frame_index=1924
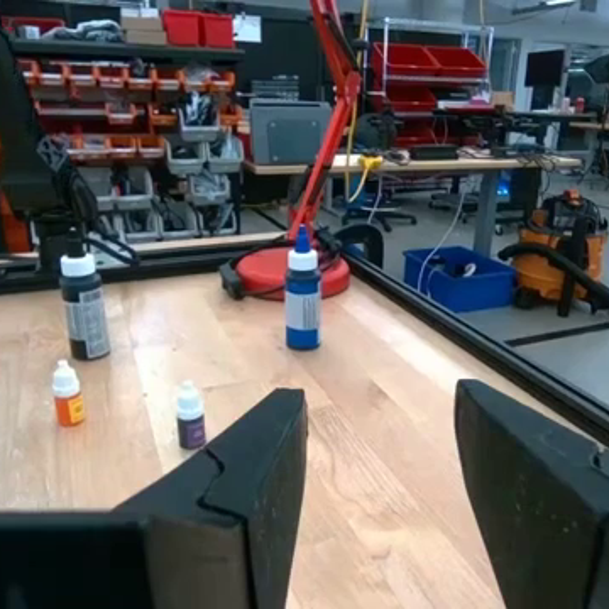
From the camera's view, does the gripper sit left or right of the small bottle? right
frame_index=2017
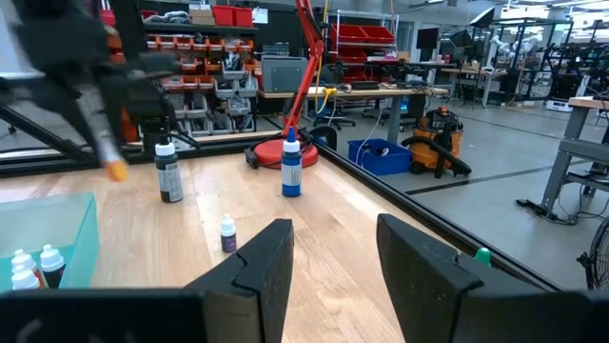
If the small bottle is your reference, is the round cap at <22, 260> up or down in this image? down
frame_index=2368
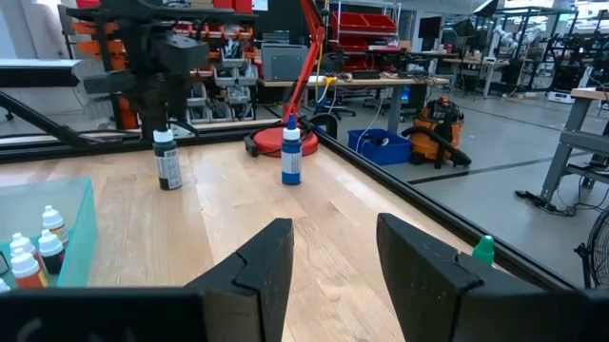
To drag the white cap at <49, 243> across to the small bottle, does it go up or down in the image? up
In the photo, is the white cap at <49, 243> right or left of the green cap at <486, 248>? left
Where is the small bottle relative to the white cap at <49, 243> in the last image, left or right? right
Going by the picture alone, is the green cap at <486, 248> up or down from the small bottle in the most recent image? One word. down
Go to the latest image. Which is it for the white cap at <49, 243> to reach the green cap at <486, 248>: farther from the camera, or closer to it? closer
